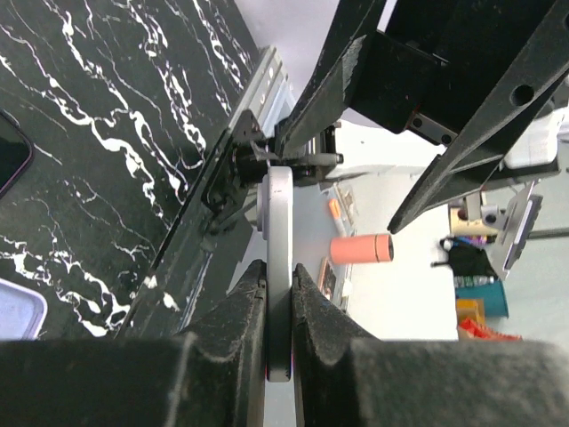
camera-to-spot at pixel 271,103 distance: 27.2 inches
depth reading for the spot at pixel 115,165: 14.3 inches
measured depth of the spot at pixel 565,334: 93.4 inches
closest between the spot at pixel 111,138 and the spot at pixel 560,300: the spot at pixel 111,138
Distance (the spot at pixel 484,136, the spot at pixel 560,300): 116.2 inches
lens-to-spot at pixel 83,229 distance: 12.8 inches
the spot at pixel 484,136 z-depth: 6.8 inches
